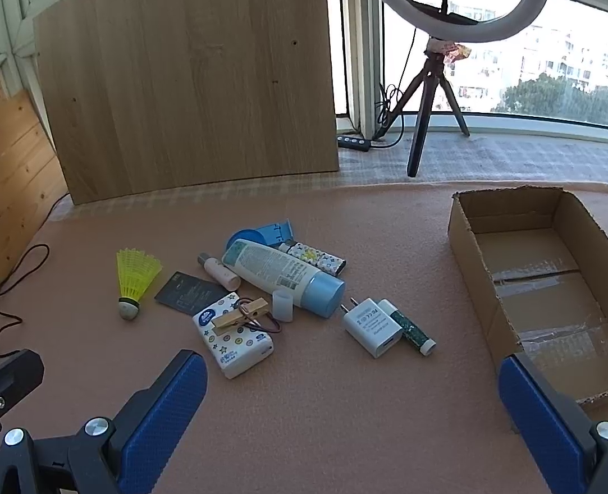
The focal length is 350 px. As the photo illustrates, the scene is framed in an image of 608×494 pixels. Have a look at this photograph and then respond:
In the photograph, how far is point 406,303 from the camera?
345mm

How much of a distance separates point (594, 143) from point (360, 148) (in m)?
0.54

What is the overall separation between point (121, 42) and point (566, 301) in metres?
0.73

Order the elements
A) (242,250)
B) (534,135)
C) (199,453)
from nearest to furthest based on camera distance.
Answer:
(199,453) → (242,250) → (534,135)

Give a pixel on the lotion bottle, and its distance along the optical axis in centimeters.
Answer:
(282, 277), 35.7 centimeters

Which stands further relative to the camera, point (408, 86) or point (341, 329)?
point (408, 86)

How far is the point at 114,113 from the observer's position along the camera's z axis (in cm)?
51.0

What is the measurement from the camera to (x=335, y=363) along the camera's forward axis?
31.1 cm

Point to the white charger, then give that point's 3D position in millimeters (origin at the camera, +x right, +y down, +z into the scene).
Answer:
[372,328], at (62, 74, 306)

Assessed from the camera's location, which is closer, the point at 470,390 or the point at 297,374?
the point at 470,390

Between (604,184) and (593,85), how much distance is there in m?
0.29

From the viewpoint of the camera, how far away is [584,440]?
1.88 inches

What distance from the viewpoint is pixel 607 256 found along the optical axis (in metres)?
0.27

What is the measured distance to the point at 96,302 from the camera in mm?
412

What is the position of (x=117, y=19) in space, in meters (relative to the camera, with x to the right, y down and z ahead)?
(-0.321, -0.367, 0.417)

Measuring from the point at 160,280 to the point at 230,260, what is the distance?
11.2 cm

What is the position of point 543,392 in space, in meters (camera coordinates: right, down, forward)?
(0.060, 0.037, 0.067)

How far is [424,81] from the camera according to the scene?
46.7 centimetres

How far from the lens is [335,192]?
49.5 centimetres
